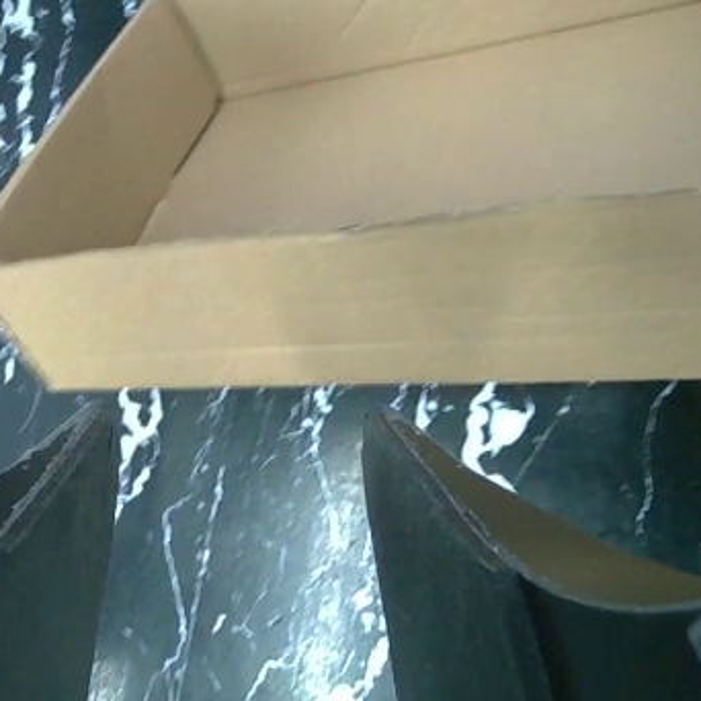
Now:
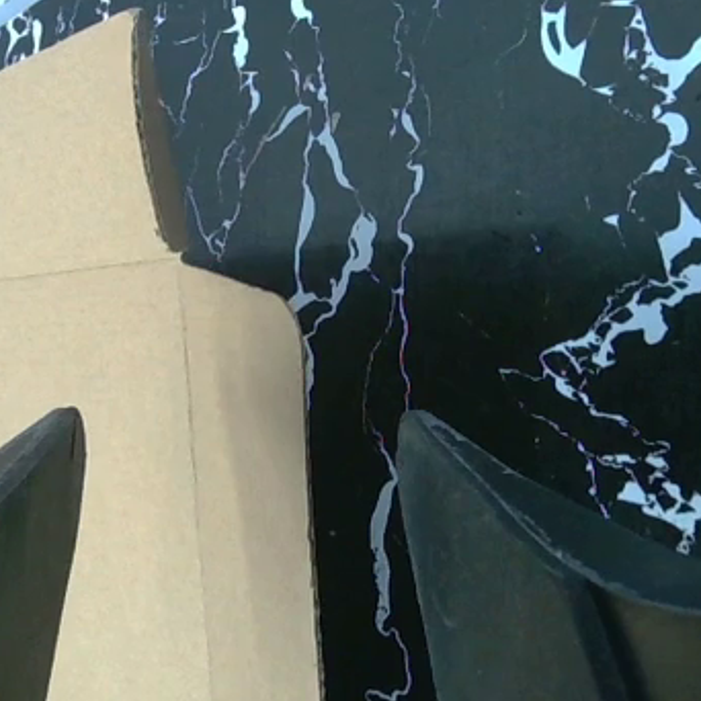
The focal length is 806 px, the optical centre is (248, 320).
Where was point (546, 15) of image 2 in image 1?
out of view
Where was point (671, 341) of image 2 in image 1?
out of view
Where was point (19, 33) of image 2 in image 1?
out of view
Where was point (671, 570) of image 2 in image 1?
on the gripper
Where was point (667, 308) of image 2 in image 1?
out of view
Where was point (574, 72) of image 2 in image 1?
out of view
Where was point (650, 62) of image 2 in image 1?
out of view
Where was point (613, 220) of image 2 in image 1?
out of view
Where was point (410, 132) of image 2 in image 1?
out of view
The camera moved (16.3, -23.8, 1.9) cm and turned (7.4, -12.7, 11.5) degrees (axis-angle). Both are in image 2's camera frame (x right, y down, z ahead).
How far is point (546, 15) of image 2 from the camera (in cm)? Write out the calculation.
Same point in image 1: out of view, so can't triangulate
Depth ≈ 24.4 cm
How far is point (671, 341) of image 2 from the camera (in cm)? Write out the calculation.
Same point in image 1: out of view, so can't triangulate
Depth ≈ 20.9 cm
